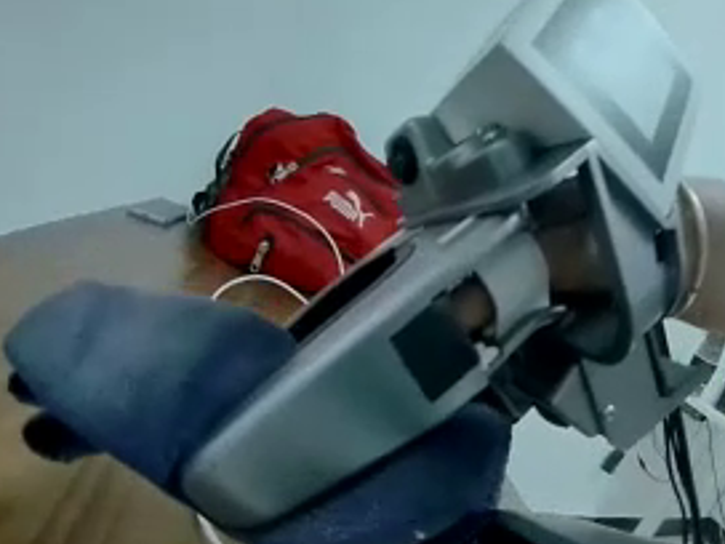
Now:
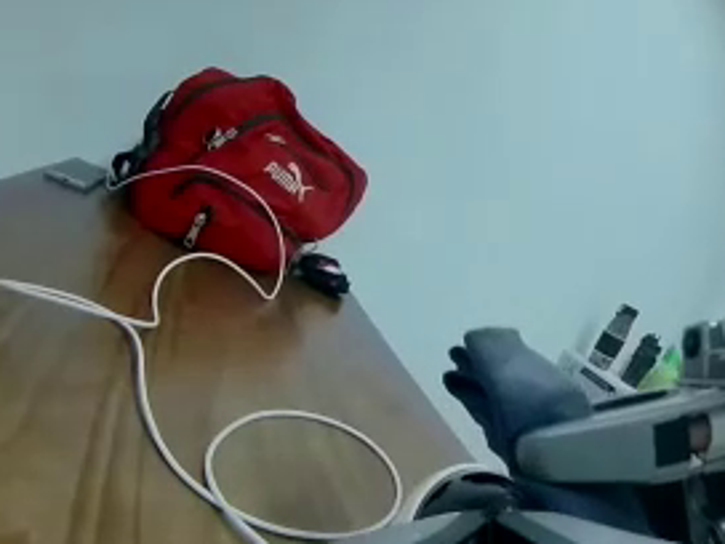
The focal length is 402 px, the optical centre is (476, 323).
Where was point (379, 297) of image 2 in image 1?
hidden
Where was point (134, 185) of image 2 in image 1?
[208, 219]
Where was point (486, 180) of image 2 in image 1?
hidden
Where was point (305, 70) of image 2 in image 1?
[366, 105]
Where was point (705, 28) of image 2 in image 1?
out of view
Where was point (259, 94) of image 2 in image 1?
[319, 130]
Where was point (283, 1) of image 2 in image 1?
[340, 42]
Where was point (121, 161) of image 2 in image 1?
[199, 198]
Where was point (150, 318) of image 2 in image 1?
hidden
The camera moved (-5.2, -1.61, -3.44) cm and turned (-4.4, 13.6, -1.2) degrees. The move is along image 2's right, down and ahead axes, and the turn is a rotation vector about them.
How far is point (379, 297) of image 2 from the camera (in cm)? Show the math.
Same point in image 1: hidden, so can't triangulate
Depth ≈ 103.7 cm
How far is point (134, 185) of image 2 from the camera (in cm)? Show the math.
Same point in image 1: (208, 219)
Lens distortion: too large to triangulate
Depth ≈ 50.5 cm
